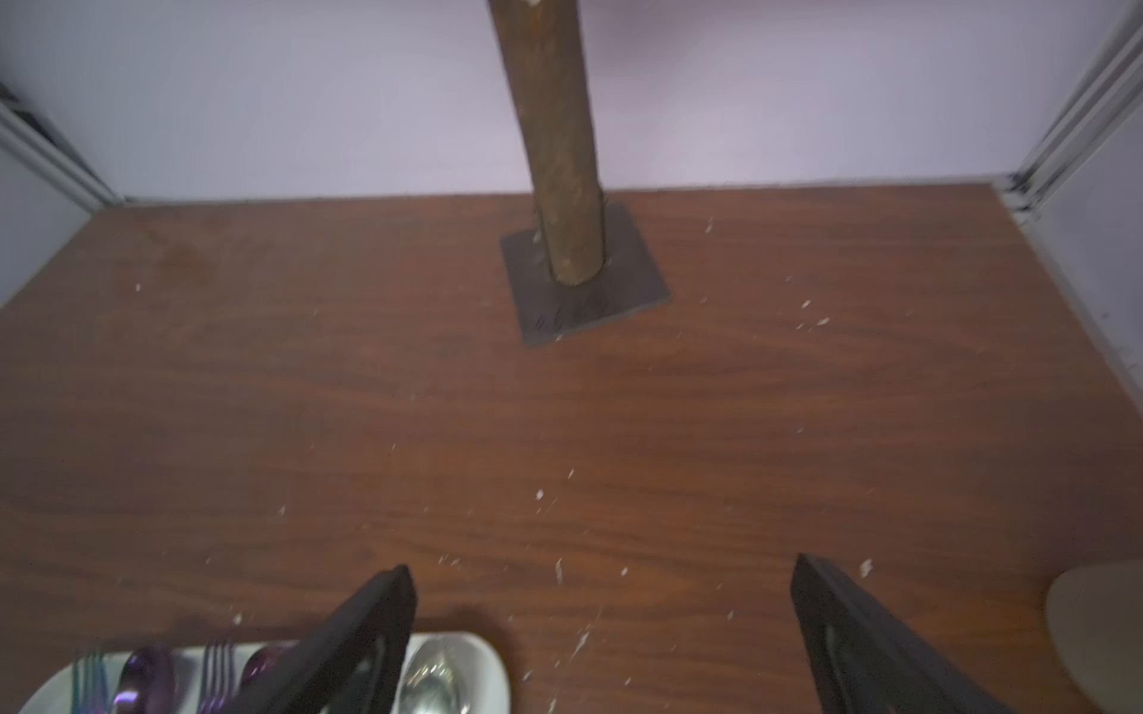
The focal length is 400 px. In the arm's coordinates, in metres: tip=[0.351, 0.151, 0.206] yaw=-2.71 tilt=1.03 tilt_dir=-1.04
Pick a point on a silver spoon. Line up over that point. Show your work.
Silver spoon: at (432, 680)
Where the gripper would land: (630, 613)
Error right in the picture ≈ -0.124 m
Error up in the picture ≈ -0.035 m
Picture right, in the arm's axes = (cos(yaw), sin(yaw)) = (cos(-2.71), sin(-2.71)) = (-0.908, -0.418)
Picture up, in the arm's axes = (-sin(yaw), cos(yaw)) = (0.418, -0.908)
Move = error right × picture right + error up × picture up = -0.124 × (-0.908, -0.418) + (-0.035) × (0.418, -0.908) = (0.098, 0.084) m
New position = tip + move = (0.351, 0.151) + (0.098, 0.084) = (0.449, 0.235) m
Distance to move = √(0.098² + 0.084²) = 0.129 m
Already lined up (within 0.02 m)? 0.129 ≥ 0.02, so no
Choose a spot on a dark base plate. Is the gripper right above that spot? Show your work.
Dark base plate: at (588, 309)
Where the gripper would land: (630, 613)
Error right in the picture ≈ -0.027 m
Error up in the picture ≈ 0.224 m
Picture right, in the arm's axes = (cos(yaw), sin(yaw)) = (cos(-2.71), sin(-2.71)) = (-0.908, -0.418)
Picture up, in the arm's axes = (-sin(yaw), cos(yaw)) = (0.418, -0.908)
Move = error right × picture right + error up × picture up = -0.027 × (-0.908, -0.418) + 0.224 × (0.418, -0.908) = (0.118, -0.192) m
New position = tip + move = (0.351, 0.151) + (0.118, -0.192) = (0.469, -0.041) m
Distance to move = √(0.118² + (-0.192)²) = 0.225 m
Lined up (within 0.02 m)? 0.225 ≥ 0.02, so no
